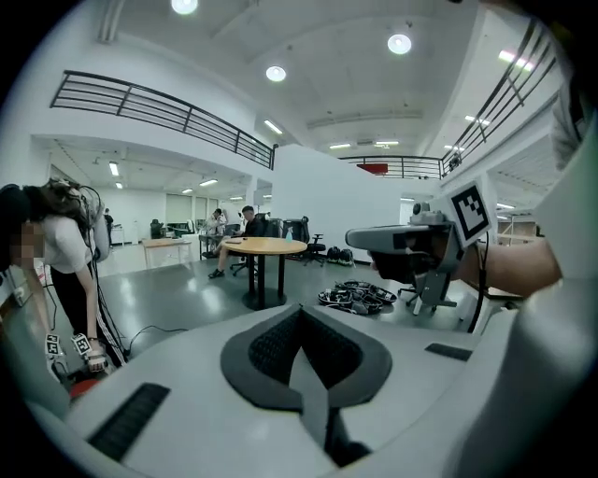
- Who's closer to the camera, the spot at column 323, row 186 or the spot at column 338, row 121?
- the spot at column 323, row 186
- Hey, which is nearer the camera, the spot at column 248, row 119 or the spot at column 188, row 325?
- the spot at column 188, row 325
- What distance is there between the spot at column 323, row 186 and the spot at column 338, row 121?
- 4.48 m
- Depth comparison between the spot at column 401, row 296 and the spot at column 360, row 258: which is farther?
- the spot at column 360, row 258
